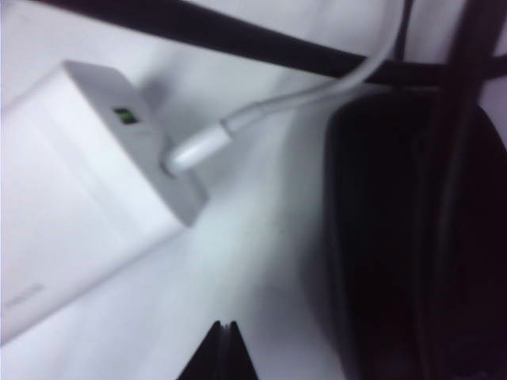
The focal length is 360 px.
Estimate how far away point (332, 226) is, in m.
0.11
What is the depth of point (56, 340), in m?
0.13
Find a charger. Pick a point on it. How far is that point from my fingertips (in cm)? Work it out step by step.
Where the fingertips would meet: pixel (224, 329), depth: about 9.6 cm
Charger: pixel (80, 182), depth: about 8.1 cm
Forward = object depth - fingertip depth = 8.1 - 9.6 = -1.5 cm
Right of the fingertips: about -3.1 cm
Down from the fingertips: about -3.9 cm
Distance = sqrt(forward^2 + right^2 + down^2) = sqrt((-1.5)^2 + (-3.1)^2 + (-3.9)^2) = 5.2 cm
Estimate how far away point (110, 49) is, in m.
0.12
